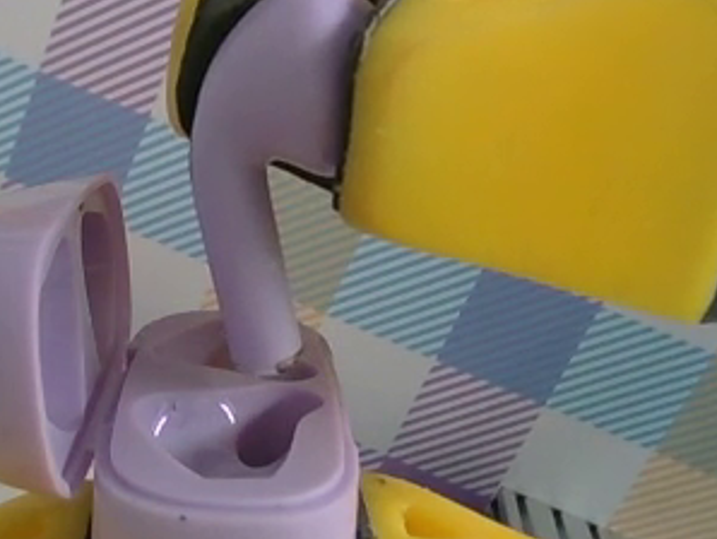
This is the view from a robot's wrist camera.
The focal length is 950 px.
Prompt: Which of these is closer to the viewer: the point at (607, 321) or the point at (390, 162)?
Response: The point at (390, 162)

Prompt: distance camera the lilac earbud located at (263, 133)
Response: Approximately 2.9 inches

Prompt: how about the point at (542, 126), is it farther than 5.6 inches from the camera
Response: No

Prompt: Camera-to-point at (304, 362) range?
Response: Approximately 3.2 inches

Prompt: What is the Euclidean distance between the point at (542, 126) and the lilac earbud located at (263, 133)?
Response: Approximately 0.8 inches

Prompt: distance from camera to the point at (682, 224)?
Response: Approximately 3.0 inches

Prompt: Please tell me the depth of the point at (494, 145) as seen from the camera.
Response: Approximately 2.8 inches

